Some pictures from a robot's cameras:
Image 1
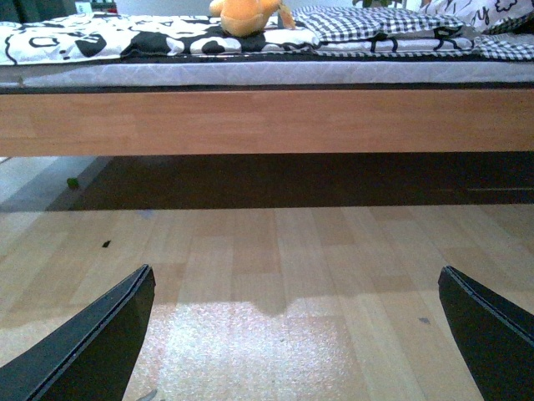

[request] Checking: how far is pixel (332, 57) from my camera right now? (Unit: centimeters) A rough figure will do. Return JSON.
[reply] {"answer_cm": 85}
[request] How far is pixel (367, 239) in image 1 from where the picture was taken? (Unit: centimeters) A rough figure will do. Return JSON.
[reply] {"answer_cm": 101}
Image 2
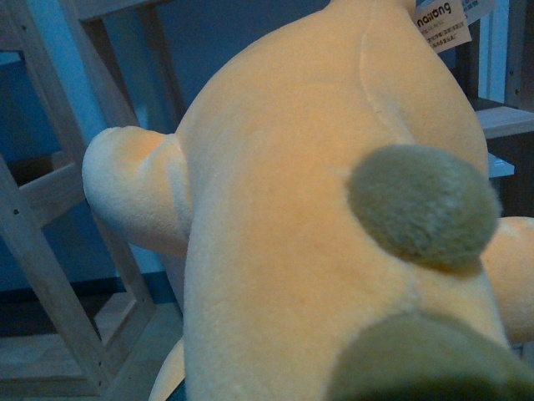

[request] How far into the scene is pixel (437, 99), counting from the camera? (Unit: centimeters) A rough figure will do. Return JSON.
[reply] {"answer_cm": 10}
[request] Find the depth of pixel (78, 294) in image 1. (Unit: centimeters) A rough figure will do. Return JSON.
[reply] {"answer_cm": 82}
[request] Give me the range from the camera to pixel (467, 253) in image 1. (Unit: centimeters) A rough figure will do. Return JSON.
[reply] {"answer_cm": 95}
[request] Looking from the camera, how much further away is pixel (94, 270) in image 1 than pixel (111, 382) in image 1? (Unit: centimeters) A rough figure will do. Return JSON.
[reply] {"answer_cm": 82}
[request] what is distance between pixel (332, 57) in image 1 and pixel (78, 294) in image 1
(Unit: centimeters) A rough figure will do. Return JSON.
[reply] {"answer_cm": 87}
